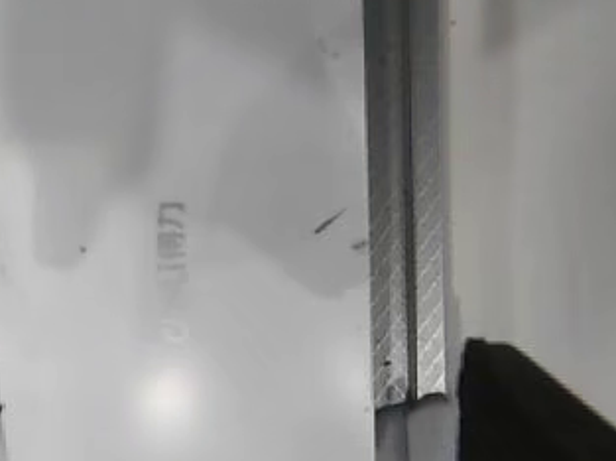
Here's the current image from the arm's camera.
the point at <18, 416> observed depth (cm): 16.4
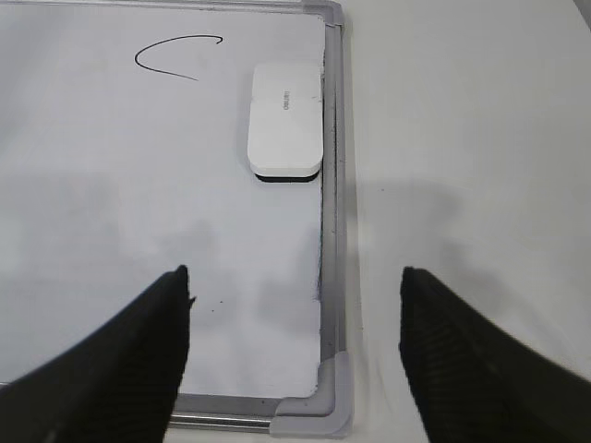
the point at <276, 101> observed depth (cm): 42.1
